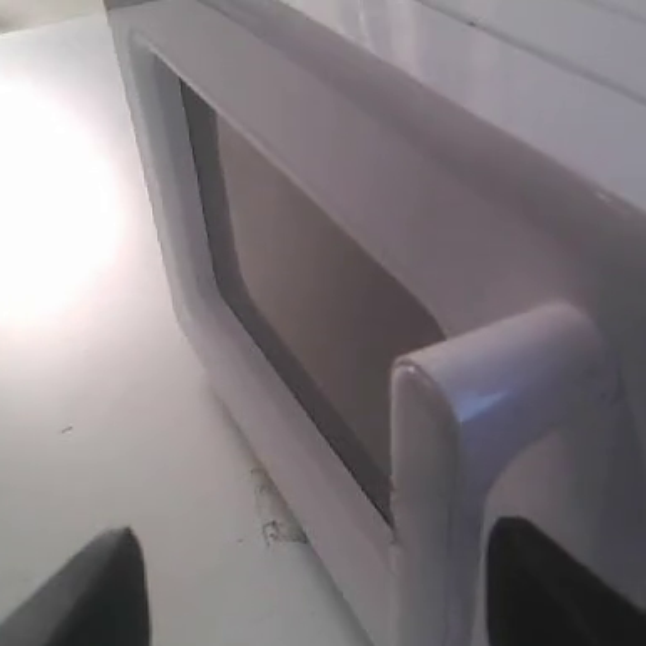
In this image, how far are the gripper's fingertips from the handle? 0.039 metres
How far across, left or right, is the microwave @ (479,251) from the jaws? right by 0.034 metres
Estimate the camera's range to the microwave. 0.152 metres
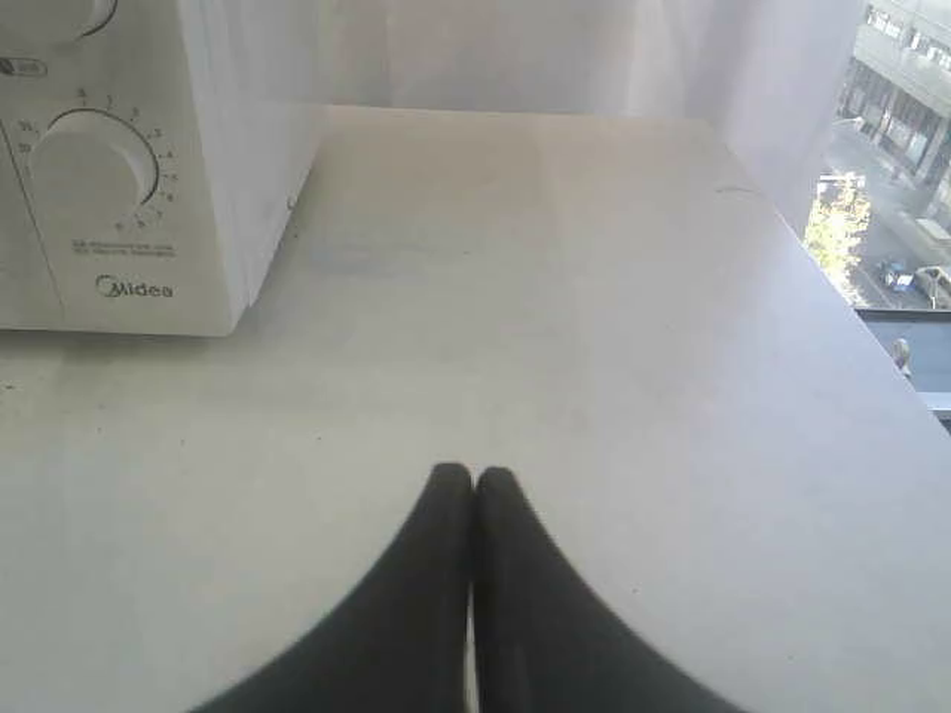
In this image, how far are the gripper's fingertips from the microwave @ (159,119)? 0.255 metres
